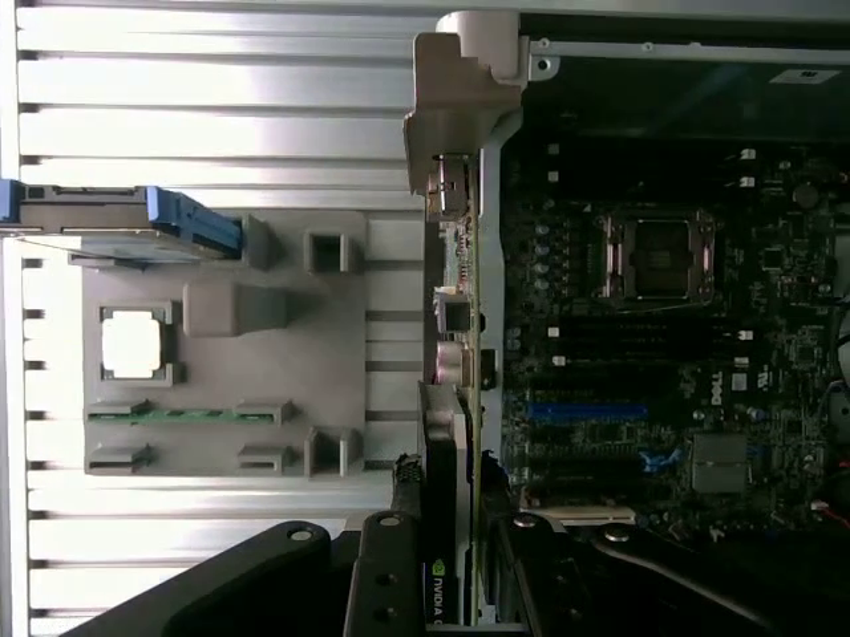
the motherboard at pixel <674, 304> distance from viewpoint: 16 in
the CPU socket at pixel <659, 251> real width: 3 in
